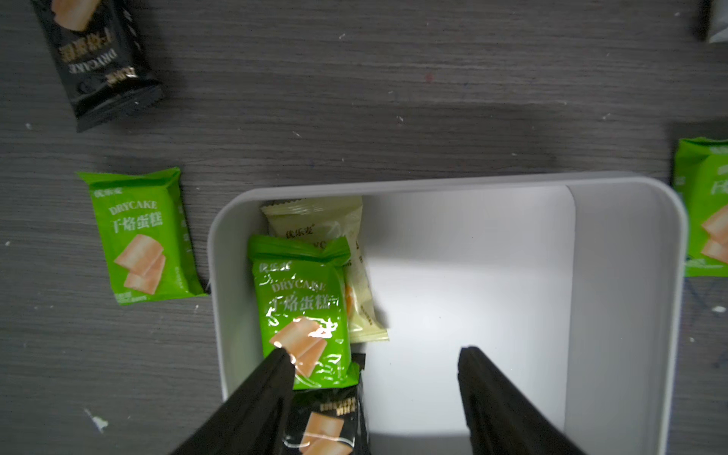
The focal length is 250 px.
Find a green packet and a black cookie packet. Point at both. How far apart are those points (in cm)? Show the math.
Green packet: pixel (137, 203), depth ≈ 14.4 cm
Black cookie packet: pixel (324, 425), depth ≈ 13.4 cm
Gap across the image ≈ 15.5 cm
Depth gap = 14.4 − 13.4 = 1.0 cm
Straight-line distance = √(gap across the image² + depth gap²) = √(15.5² + 1.0²) = 15.5 cm
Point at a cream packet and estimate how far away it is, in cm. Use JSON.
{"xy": [314, 220], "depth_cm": 13.6}
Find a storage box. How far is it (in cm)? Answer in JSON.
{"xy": [532, 267], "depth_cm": 15.3}
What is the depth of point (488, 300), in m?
0.156
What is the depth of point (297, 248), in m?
0.124
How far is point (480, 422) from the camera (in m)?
0.082
